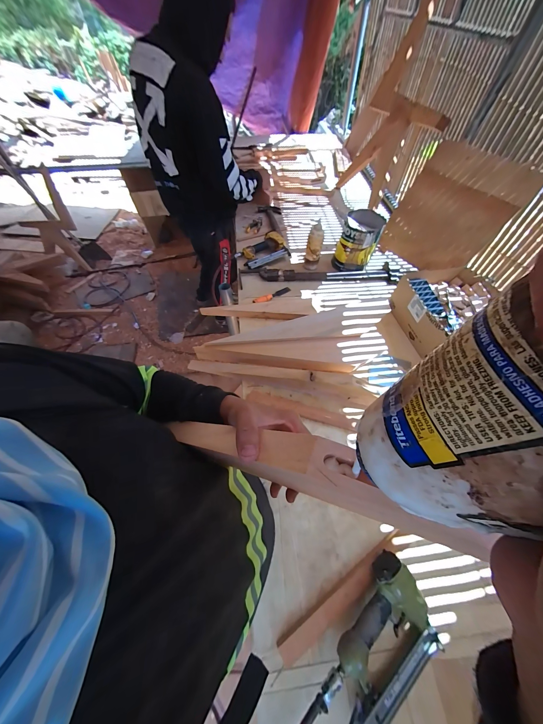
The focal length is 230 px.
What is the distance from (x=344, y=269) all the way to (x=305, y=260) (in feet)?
0.575

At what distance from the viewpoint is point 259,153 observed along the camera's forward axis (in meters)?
1.642

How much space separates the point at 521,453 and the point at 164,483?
0.273m

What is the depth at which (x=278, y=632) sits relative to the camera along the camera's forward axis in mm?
449

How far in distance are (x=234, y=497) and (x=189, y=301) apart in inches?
73.72

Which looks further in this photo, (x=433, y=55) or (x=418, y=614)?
(x=433, y=55)

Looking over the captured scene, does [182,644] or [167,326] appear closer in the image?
[182,644]

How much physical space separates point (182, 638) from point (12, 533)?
150mm

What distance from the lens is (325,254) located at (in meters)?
1.128

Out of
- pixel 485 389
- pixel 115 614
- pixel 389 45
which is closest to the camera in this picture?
pixel 485 389

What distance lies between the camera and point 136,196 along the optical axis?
6.333 feet

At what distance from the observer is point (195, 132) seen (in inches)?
33.09

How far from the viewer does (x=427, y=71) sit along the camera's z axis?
1.152 m

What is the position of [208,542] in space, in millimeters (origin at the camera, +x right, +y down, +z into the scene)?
(-64, 183, 236)

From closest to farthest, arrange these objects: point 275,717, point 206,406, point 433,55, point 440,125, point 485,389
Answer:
point 485,389
point 206,406
point 275,717
point 440,125
point 433,55

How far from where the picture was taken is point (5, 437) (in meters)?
0.156

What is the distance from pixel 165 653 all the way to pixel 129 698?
0.029 meters

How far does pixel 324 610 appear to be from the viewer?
45.6 cm

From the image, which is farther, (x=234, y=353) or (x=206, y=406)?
(x=234, y=353)

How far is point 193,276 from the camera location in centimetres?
204.2

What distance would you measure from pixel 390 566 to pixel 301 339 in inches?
22.19

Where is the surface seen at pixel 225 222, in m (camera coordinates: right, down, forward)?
(-0.229, -0.699, 1.160)

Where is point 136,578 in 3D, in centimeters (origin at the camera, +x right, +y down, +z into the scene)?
(-9.8, 15.7, 16.8)
